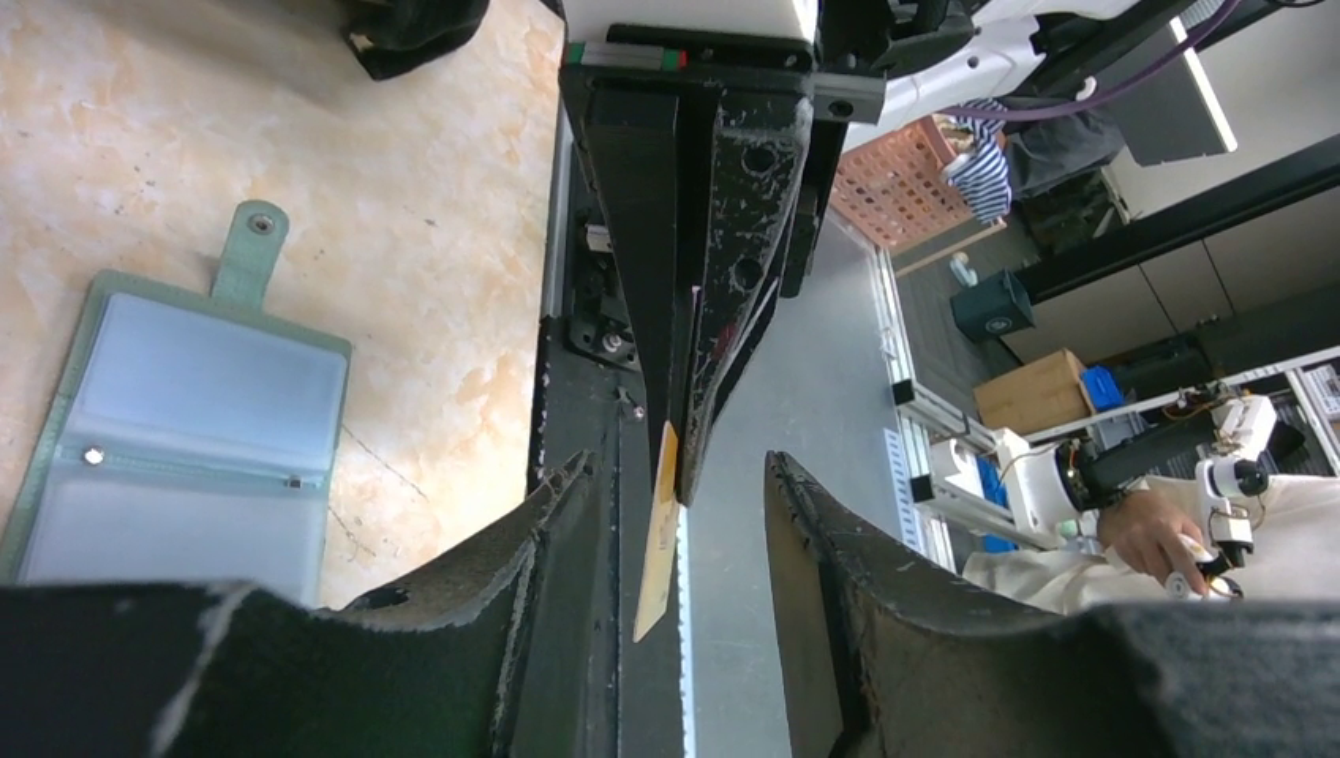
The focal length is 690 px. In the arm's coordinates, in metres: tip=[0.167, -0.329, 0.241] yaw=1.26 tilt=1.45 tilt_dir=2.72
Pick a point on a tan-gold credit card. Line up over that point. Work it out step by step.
Tan-gold credit card: at (662, 529)
Going straight down, the gripper lands at: (325, 623)
Gap right in the image ≈ 0.040 m
Gap up in the image ≈ 0.007 m
Image right, in the arm's axes = (cos(yaw), sin(yaw)) = (cos(1.26), sin(1.26)) = (0.306, 0.952)
Image up, in the arm's axes = (-sin(yaw), cos(yaw)) = (-0.952, 0.306)
Move = gap right × image right + gap up × image up = 0.040 × (0.306, 0.952) + 0.007 × (-0.952, 0.306) = (0.006, 0.040) m
Goal = tip + move = (0.167, -0.329) + (0.006, 0.040) = (0.173, -0.289) m
Distance to move = √(0.006² + 0.040²) = 0.040 m
Already lined up (within 0.02 m)? 0.040 ≥ 0.02, so no
